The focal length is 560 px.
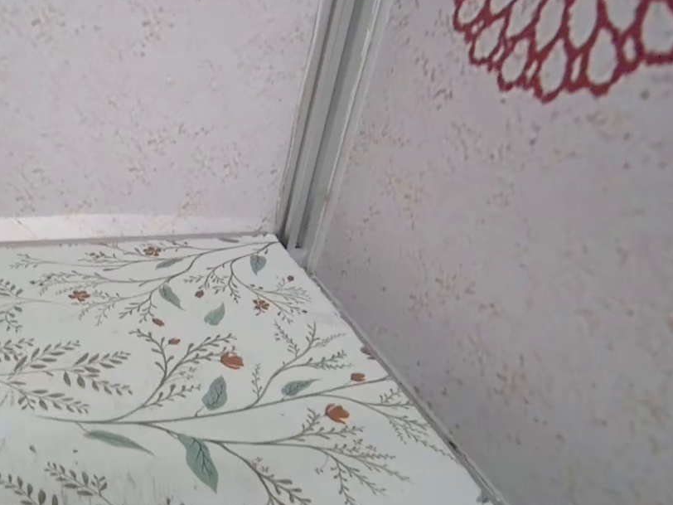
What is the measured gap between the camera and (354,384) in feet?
1.284

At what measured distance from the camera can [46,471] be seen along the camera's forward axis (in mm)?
254

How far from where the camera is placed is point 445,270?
17.82 inches

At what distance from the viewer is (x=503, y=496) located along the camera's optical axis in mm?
409

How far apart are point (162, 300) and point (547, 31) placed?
287 millimetres

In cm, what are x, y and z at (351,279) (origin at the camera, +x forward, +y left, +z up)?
(55.1, -0.9, -2.5)

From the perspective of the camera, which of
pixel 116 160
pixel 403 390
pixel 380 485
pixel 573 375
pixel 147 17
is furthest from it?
pixel 116 160

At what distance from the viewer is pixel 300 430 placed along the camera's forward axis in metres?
0.338

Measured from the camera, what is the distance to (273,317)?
43.2 centimetres

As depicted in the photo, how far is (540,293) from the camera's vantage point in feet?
1.273

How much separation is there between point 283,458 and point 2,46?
361 millimetres

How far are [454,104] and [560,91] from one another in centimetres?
7.8

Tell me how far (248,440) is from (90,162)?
11.55 inches

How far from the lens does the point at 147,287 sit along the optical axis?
42.0 centimetres

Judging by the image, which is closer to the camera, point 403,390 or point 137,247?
point 403,390

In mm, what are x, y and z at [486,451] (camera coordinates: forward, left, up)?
(422, -95, -129)

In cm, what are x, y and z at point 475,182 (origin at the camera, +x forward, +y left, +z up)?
(42.8, -8.4, 4.2)

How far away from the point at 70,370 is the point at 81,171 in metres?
0.219

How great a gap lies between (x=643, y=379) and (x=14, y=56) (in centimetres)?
45.8

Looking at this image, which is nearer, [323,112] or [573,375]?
[573,375]

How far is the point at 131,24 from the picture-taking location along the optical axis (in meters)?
0.445

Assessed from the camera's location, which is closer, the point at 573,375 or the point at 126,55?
the point at 573,375

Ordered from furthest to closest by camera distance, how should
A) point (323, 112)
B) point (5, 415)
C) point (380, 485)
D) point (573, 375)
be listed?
point (323, 112), point (573, 375), point (380, 485), point (5, 415)
